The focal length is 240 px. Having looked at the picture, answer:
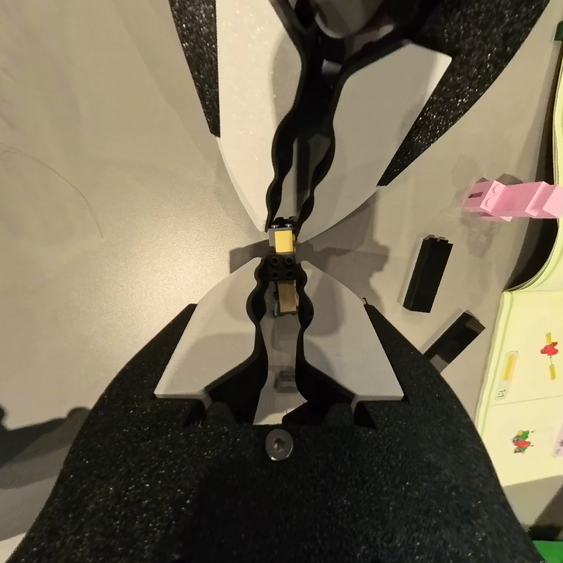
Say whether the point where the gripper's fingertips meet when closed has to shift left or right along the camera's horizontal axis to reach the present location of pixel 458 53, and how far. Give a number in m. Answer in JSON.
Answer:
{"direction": "right", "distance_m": 0.048}

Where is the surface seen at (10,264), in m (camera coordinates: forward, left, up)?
(0.135, 0.155, 0.010)

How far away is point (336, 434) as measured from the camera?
51 millimetres

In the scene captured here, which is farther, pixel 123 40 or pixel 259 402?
pixel 259 402

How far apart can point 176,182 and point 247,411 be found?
165 millimetres

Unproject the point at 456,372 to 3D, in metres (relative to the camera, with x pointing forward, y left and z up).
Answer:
(0.191, -0.142, -0.074)

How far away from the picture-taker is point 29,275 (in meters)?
0.138

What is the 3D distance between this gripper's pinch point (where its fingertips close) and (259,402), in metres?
0.109

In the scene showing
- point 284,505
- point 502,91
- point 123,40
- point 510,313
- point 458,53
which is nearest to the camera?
point 284,505

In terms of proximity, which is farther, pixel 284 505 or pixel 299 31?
pixel 299 31

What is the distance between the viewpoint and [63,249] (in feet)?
0.445

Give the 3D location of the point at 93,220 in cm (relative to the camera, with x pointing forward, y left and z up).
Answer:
(13.3, 10.6, 3.5)

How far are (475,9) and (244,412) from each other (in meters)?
0.219

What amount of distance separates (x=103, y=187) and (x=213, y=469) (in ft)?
0.486

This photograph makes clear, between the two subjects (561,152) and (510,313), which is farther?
(510,313)

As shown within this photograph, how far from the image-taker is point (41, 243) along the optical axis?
0.134 meters

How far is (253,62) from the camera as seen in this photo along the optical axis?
0.239 ft

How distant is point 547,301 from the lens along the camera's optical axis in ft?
0.585

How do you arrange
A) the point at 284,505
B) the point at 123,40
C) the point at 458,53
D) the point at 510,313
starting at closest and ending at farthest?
the point at 284,505, the point at 458,53, the point at 123,40, the point at 510,313

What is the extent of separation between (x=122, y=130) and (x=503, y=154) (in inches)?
8.80

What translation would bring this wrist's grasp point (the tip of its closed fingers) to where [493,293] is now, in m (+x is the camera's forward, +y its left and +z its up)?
(0.032, -0.157, -0.019)

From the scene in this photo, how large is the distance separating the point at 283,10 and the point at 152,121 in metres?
0.090

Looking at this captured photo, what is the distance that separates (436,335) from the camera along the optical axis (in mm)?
180

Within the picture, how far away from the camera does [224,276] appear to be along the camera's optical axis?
15.0cm

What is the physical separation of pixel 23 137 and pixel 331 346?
180 mm

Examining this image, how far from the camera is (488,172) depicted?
0.493 ft

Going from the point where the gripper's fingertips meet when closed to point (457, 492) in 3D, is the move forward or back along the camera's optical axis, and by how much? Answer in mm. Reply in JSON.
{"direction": "back", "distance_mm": 100}
